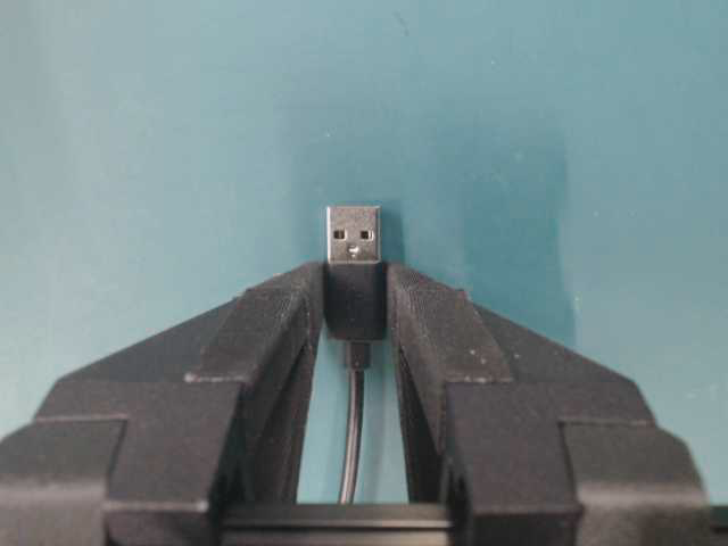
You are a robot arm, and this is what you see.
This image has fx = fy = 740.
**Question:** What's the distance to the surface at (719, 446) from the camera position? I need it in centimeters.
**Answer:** approx. 15.9 cm

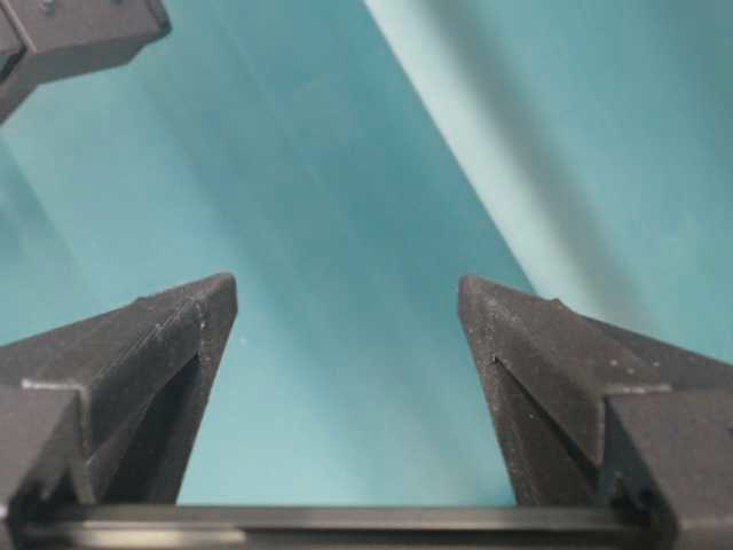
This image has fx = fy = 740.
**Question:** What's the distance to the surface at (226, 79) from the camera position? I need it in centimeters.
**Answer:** approx. 53.2 cm

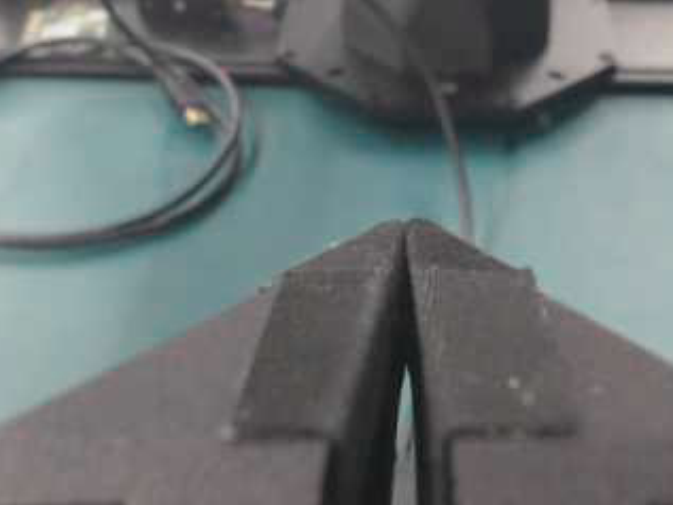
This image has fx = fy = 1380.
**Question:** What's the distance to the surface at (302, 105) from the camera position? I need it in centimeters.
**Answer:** approx. 59.9 cm

